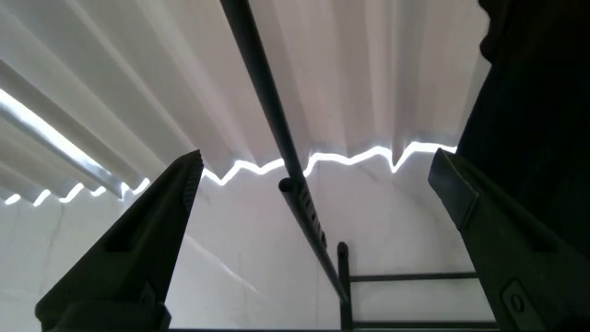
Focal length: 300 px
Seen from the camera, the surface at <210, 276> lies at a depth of 1160 millimeters.
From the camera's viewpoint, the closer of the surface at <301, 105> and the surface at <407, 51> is the surface at <407, 51>.
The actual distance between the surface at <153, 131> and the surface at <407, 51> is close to 975 millimeters.
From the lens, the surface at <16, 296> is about 1315 millimeters away.
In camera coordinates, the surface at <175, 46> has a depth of 897 millimeters.
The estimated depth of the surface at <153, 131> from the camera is 1196 millimeters.
